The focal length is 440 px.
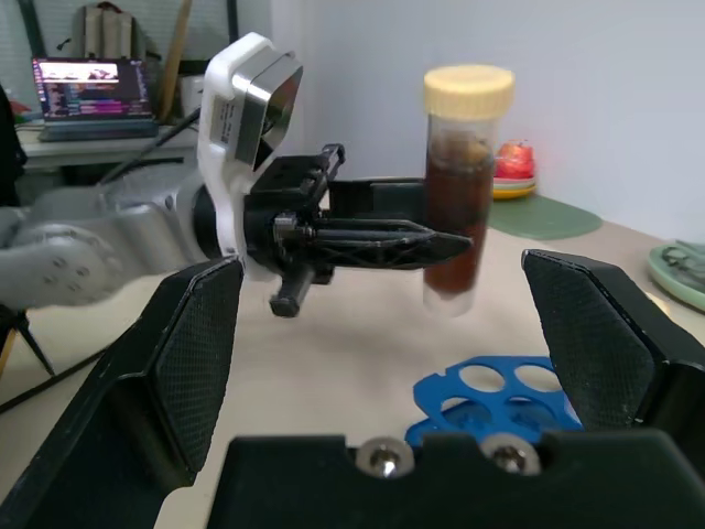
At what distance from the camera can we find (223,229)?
20.9cm

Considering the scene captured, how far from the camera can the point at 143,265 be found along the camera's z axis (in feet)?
0.808

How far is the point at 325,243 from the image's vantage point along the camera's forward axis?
204mm

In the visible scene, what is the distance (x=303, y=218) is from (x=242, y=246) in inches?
1.34

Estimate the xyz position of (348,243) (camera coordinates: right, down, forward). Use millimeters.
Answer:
(-1, -9, 198)

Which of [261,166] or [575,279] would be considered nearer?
[575,279]

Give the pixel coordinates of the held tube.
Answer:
(464, 211)

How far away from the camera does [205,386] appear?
7.7 centimetres

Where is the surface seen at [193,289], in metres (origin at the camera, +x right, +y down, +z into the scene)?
(-0.028, 0.005, 0.078)

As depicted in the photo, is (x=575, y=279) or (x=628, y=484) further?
(x=575, y=279)

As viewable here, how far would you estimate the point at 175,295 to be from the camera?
7.5 cm

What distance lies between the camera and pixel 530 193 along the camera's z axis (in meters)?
0.827

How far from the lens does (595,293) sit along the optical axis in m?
0.076

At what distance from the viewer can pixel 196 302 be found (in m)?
0.076

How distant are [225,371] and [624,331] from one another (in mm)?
72

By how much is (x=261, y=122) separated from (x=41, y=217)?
15.3cm

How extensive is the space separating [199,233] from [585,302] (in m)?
0.202

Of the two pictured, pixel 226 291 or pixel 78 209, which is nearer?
pixel 226 291
